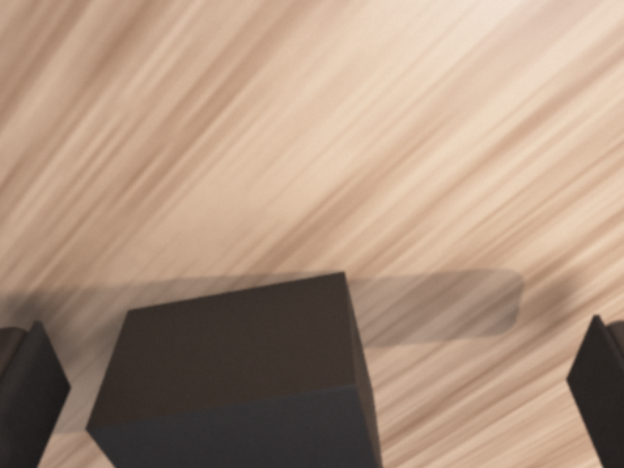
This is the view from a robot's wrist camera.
Operator: Depth reading at the point at column 471, row 127?
Robot: 9.6 centimeters
Operator: In terms of distance from the camera, by what margin does the point at column 389, row 387 exceed the block at column 243, row 409?
Robot: 4.4 centimeters
Operator: How far off is the point at column 520, row 128 from whoever took this picture?
Robot: 9.6 centimeters
Operator: Estimate the camera's range to the point at column 595, row 75.
Robot: 9.0 centimeters
Operator: The point at column 119, row 200 — depth?
Robot: 10.4 centimeters
Operator: What's the camera's distance to the point at column 612, row 183?
Robot: 10.3 centimeters
Operator: How far does the camera sit from the point at column 419, row 220?
Robot: 10.8 centimeters
